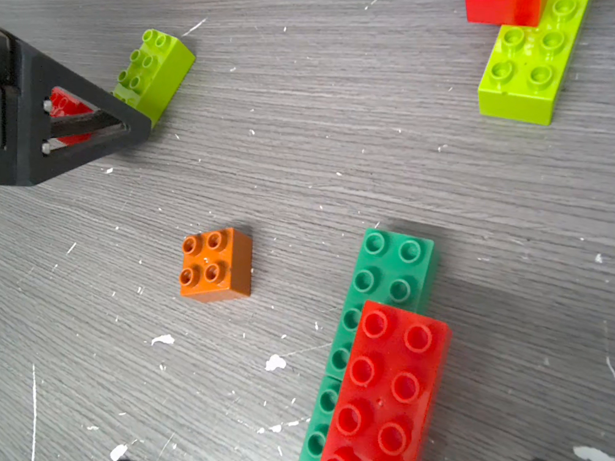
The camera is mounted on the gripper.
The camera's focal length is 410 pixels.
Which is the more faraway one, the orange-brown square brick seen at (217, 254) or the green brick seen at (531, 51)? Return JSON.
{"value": "orange-brown square brick"}
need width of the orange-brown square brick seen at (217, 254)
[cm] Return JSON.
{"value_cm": 3.6}
